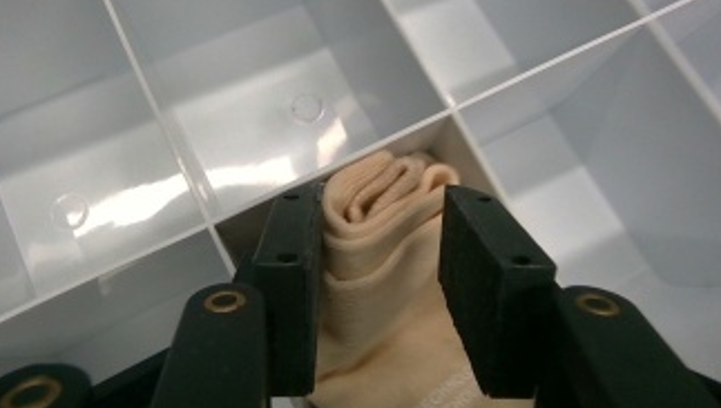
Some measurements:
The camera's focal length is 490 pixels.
Along the optical axis, the spot at (621, 123) is offset behind the spot at (356, 199) by 2.2 in.
The spot at (708, 215) sits 5.5 in from the camera.
The spot at (23, 168) lies at roughly 6.0 in from the camera.
